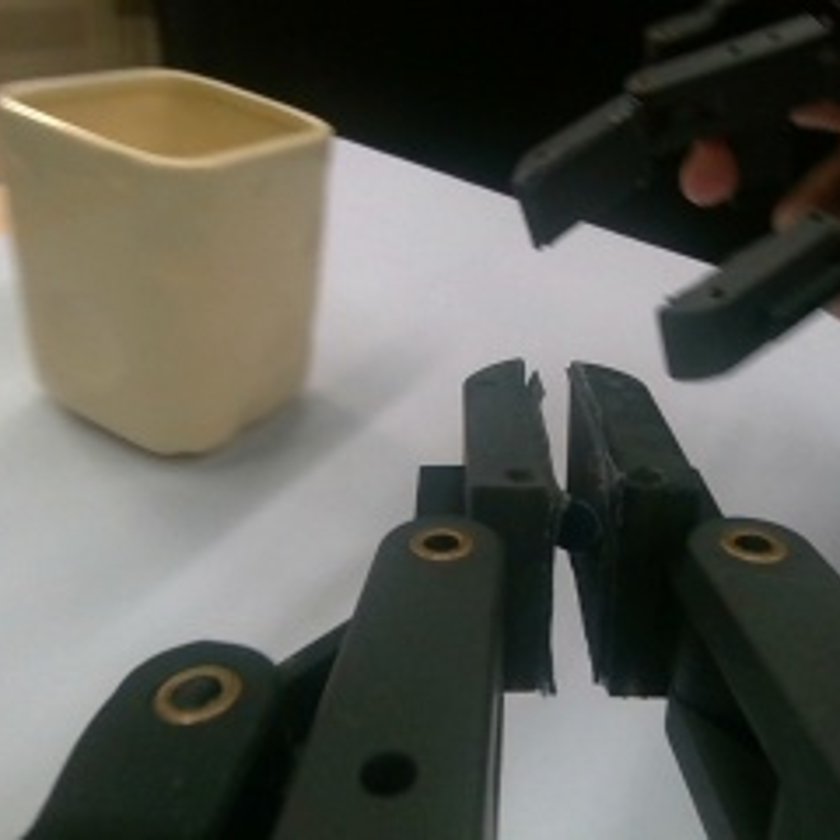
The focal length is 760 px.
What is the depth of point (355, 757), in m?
0.050
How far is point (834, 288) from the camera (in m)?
0.148
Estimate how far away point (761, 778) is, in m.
0.071
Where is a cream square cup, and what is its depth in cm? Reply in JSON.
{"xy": [166, 169], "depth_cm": 20.7}
